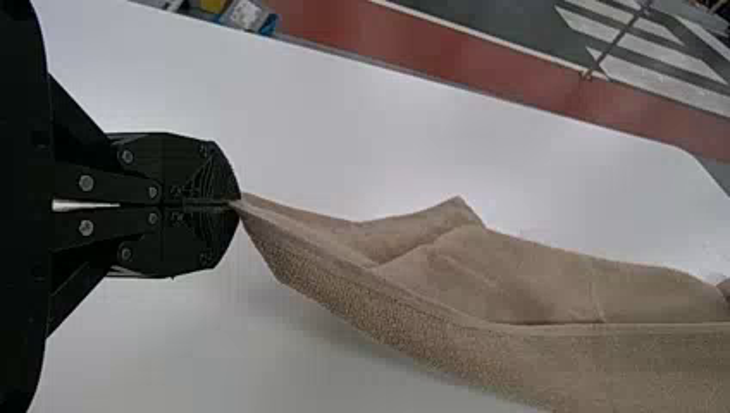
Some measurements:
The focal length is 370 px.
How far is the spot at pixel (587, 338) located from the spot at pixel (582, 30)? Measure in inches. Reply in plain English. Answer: The segment joining the spot at pixel (587, 338) and the spot at pixel (582, 30) has a length of 183.5 in.
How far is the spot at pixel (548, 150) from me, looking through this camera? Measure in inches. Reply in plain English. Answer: The spot at pixel (548, 150) is at a depth of 22.5 in.
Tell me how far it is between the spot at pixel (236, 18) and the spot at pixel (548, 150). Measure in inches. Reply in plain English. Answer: The 3D distance between the spot at pixel (236, 18) and the spot at pixel (548, 150) comes to 72.2 in.
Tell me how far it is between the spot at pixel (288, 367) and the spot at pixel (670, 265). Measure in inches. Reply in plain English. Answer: From the spot at pixel (288, 367) to the spot at pixel (670, 265) it is 19.9 in.
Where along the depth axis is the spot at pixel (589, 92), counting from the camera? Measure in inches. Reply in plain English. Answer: The spot at pixel (589, 92) lies at roughly 116.4 in from the camera.
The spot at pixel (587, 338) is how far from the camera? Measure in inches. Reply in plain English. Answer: Seen from the camera, the spot at pixel (587, 338) lies at a depth of 13.7 in.
